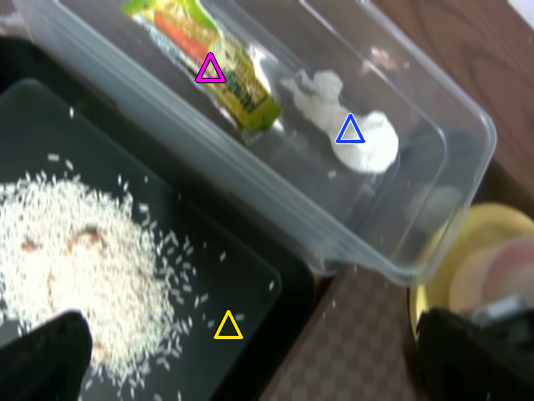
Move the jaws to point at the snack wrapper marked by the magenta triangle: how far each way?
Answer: Left 3.2 centimeters; up 4.2 centimeters
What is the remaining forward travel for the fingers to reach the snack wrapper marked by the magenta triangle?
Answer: Approximately 22.4 centimeters
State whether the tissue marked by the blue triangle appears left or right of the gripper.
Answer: Right
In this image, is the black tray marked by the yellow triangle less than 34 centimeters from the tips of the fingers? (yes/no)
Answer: Yes
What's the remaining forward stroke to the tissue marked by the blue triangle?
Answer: Approximately 20.8 centimeters
